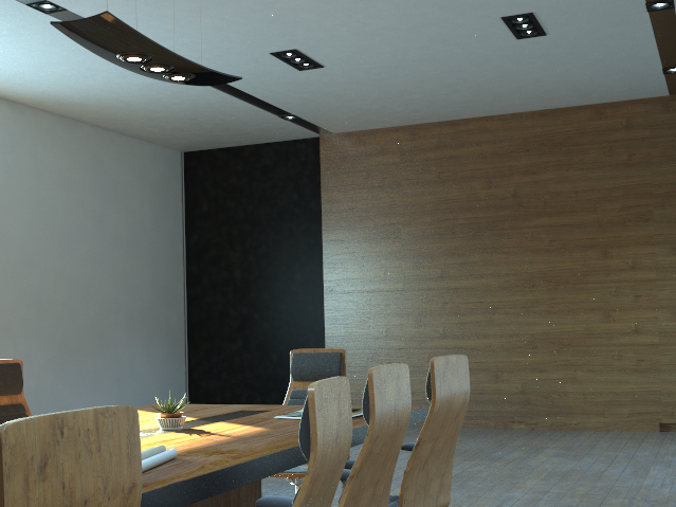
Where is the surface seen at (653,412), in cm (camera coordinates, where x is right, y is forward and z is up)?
(348, 1035, -175)

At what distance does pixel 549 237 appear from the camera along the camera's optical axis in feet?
35.8

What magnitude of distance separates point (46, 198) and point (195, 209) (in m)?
2.85

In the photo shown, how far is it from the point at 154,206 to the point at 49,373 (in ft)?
9.72

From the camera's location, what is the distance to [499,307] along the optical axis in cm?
1108

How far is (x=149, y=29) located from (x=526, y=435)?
588 centimetres

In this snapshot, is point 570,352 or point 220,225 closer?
point 570,352

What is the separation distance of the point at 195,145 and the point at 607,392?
6116 millimetres

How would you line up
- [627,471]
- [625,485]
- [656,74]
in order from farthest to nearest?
[656,74]
[627,471]
[625,485]

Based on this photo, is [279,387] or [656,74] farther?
[279,387]

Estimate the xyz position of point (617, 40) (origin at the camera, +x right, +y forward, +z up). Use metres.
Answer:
(2.47, 8.39, 1.88)

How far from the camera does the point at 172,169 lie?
1275 centimetres

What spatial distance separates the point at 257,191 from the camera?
1250 centimetres

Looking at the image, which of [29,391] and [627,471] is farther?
[29,391]

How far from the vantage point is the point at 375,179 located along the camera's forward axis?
11767 mm

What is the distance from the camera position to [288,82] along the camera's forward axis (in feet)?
31.0

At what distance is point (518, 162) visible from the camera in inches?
437

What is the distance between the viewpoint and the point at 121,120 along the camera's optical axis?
10.9 metres

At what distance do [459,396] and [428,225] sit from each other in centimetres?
733

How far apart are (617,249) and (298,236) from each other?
4.00 metres

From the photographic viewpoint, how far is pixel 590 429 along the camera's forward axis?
10568 millimetres

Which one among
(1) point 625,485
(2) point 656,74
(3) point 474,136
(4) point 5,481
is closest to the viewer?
(4) point 5,481

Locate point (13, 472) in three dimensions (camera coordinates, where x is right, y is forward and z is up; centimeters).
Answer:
(-56, 159, -38)
